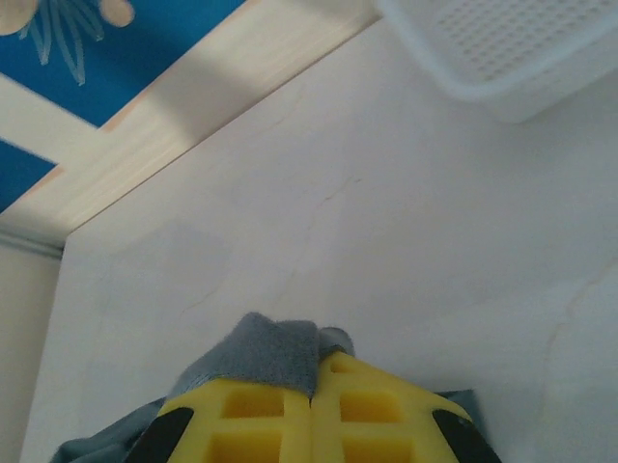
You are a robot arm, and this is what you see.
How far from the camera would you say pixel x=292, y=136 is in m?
0.515
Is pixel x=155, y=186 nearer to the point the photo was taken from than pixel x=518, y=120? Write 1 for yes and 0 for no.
0
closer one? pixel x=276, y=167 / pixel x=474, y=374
pixel x=474, y=374
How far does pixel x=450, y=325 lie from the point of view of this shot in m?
0.317
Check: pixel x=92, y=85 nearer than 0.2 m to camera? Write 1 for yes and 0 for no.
0
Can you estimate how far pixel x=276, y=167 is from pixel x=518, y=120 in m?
0.290
